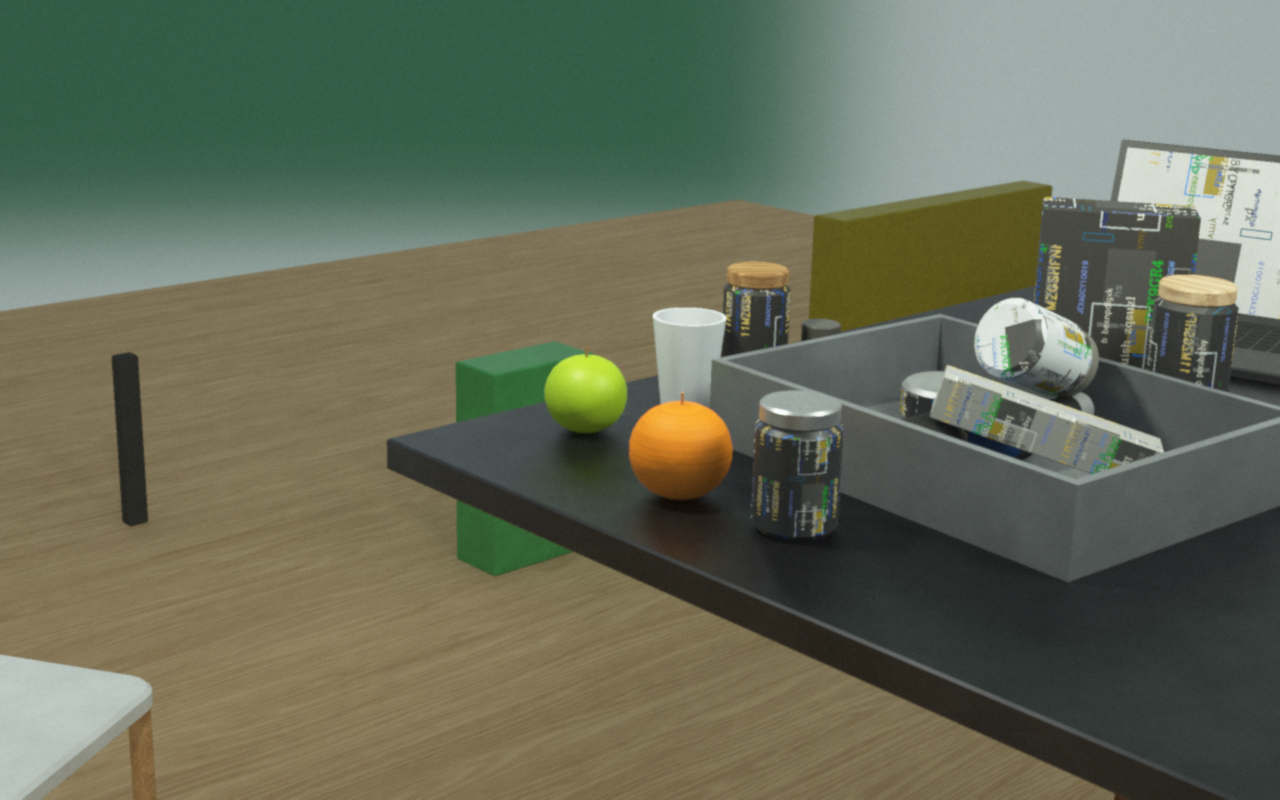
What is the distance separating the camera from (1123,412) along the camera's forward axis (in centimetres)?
155.7

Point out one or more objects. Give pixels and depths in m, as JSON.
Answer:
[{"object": "jar", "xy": [797, 465], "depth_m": 1.305}, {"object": "cup", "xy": [687, 352], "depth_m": 1.597}]

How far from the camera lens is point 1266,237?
6.475 feet

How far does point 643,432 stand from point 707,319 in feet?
0.936

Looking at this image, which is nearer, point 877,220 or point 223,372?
point 877,220

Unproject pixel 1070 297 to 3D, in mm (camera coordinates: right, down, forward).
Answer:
(407, -97, 1643)

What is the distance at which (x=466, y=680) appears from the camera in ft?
10.439

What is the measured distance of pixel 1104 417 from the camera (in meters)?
1.574

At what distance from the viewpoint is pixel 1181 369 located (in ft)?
5.058

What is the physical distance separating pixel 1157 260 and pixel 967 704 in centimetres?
66.6

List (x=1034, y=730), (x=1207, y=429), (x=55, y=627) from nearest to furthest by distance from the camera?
(x=1034, y=730), (x=1207, y=429), (x=55, y=627)

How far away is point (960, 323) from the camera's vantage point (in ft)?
5.545

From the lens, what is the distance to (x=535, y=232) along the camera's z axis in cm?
710.3

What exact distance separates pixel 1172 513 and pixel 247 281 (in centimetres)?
517.2

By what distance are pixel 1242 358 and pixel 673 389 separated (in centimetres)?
64.1

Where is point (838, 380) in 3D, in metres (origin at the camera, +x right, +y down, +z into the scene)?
(0.187, -0.018, 1.637)

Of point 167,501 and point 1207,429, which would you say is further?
point 167,501

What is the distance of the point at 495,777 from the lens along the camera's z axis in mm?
2845
